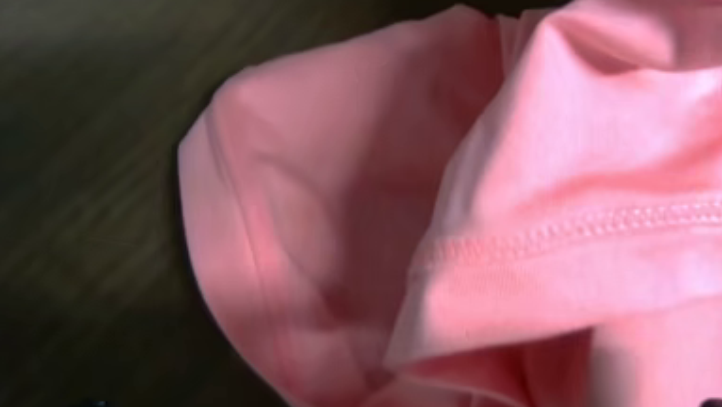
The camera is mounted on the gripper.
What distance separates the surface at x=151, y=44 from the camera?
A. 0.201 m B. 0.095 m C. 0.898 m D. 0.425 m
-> A
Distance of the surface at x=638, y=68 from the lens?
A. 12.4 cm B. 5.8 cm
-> A
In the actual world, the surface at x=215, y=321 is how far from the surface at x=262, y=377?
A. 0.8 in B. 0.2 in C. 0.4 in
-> A
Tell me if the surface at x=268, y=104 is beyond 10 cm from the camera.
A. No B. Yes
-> B
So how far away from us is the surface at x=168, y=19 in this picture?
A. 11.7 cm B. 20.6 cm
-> B
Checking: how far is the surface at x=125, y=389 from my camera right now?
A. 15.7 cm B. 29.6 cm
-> A
